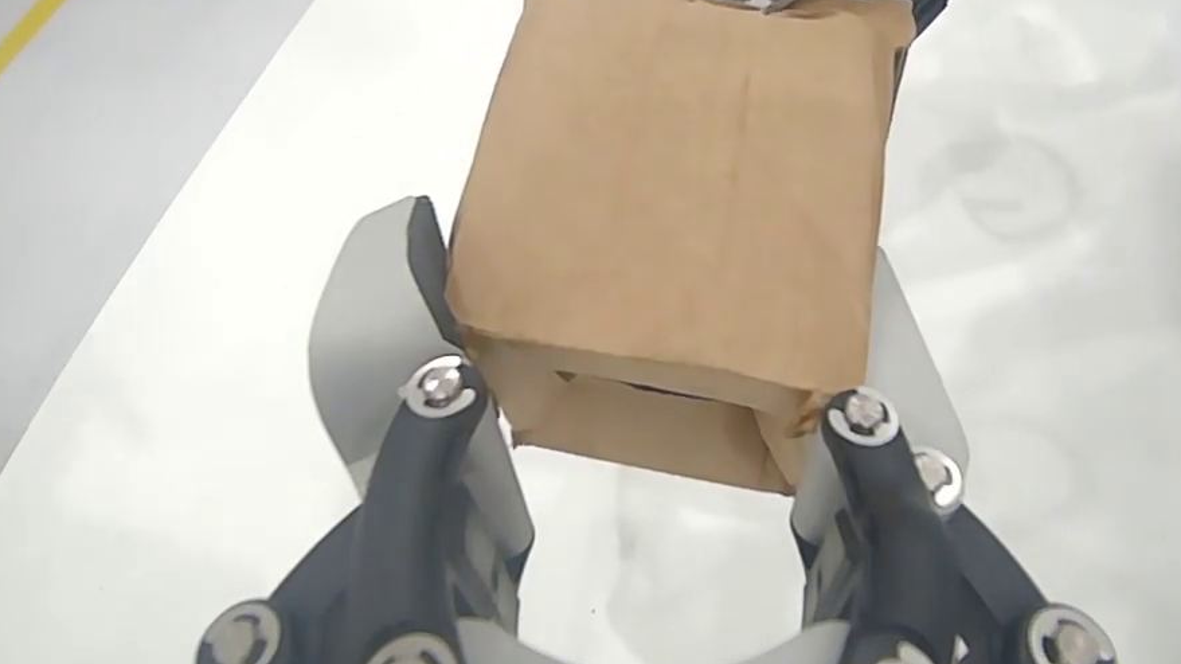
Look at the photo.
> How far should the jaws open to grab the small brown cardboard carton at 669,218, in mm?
About 71 mm.
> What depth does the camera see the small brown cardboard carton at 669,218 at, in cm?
Close to 10.8 cm.
